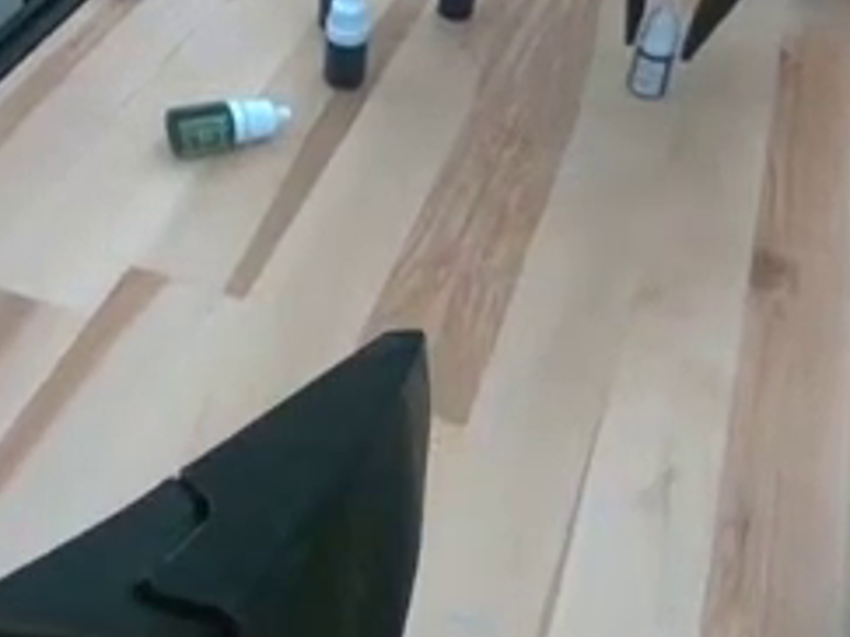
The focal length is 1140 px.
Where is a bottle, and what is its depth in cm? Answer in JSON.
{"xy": [222, 124], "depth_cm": 45.2}
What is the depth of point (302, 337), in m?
0.398
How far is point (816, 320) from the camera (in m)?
0.448
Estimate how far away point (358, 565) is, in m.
0.082
